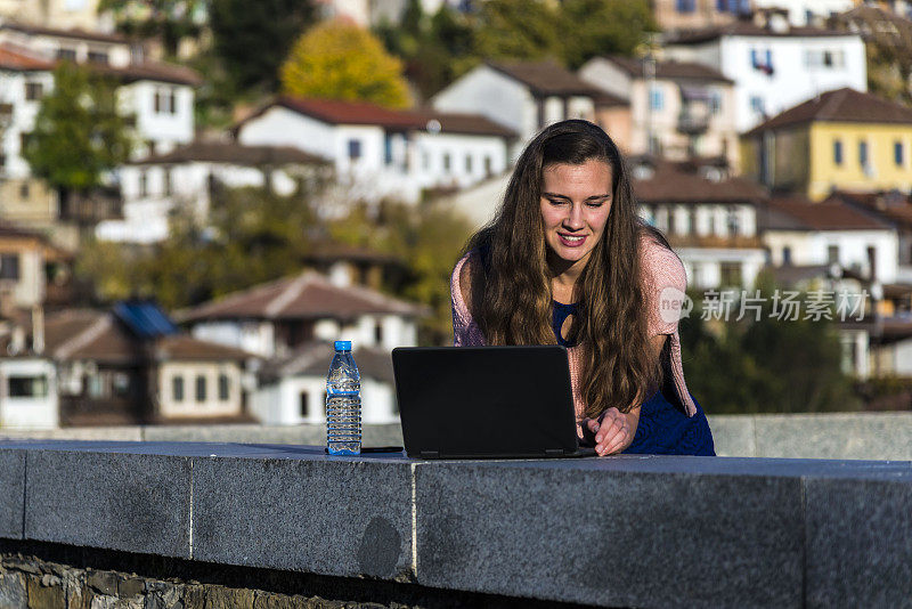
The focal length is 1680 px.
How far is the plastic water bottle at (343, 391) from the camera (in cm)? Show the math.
Edges: (342, 340), (344, 456)
True size ≈ 32.7 cm
Size in the image = √((344 - 342)² + (456 - 340)²) = 116 px
Depth = focal length · true size / size in the image = 1680 · 32.7 / 116 = 473.6 cm
